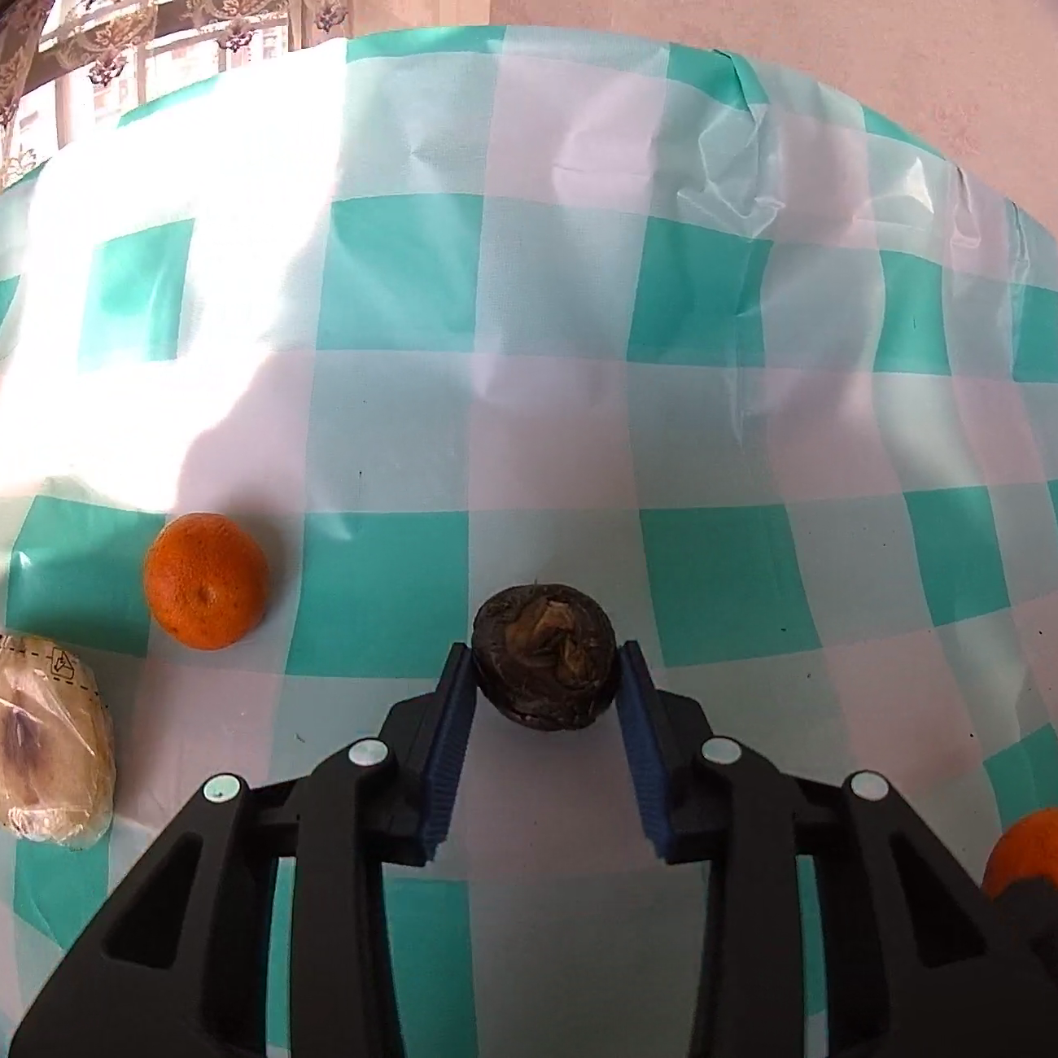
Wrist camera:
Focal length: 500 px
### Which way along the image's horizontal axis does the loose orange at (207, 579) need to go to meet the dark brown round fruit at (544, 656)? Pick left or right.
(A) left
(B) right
B

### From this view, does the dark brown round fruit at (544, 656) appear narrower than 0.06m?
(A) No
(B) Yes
B

